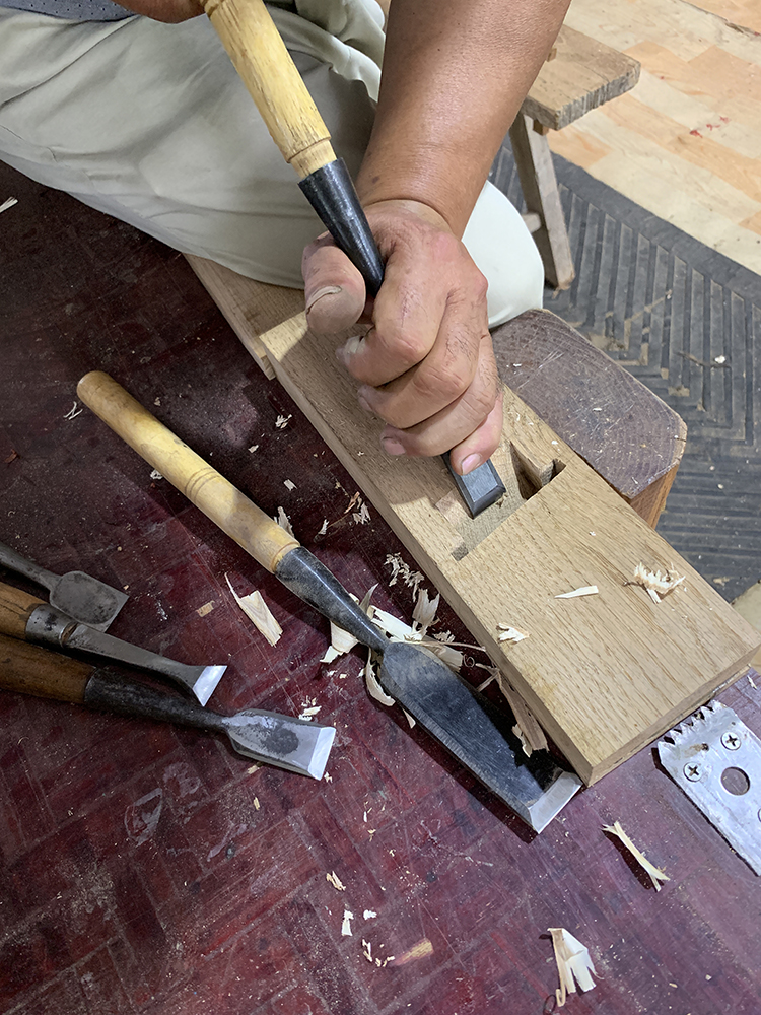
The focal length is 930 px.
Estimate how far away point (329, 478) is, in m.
0.515
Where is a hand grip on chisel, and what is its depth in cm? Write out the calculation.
Pixel: (187, 470)
Edge pixels: (83, 377), (284, 555)
Size in the image = sqrt((284 - 83)^2 + (555 - 377)^2) = 268 px
True size: about 13.7 cm
Depth = focal length * true size / size in the image = 930 * 13.7 / 268 = 47.5 cm
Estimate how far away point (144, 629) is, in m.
0.477
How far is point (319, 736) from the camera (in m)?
0.426
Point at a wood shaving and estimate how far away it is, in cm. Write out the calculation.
Pixel: (517, 709)
Edge pixels: (482, 663), (542, 750)
Size in the image = sqrt((542 - 482)^2 + (750 - 663)^2) = 106 px
True size: about 4.8 cm
Depth = focal length * true size / size in the image = 930 * 4.8 / 106 = 42.1 cm
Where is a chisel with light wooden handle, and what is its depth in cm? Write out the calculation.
Pixel: (333, 602)
Edge pixels: (85, 375), (556, 809)
Size in the image = sqrt((556 - 85)^2 + (809 - 375)^2) = 640 px
True size: about 30.0 cm
Depth = focal length * true size / size in the image = 930 * 30.0 / 640 = 43.6 cm
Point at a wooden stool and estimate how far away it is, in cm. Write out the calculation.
Pixel: (553, 111)
Edge pixels: (549, 283), (583, 36)
Size in the image = sqrt((583 - 549)^2 + (283 - 36)^2) = 249 px
True size: about 19.5 cm
Depth = focal length * true size / size in the image = 930 * 19.5 / 249 = 72.8 cm
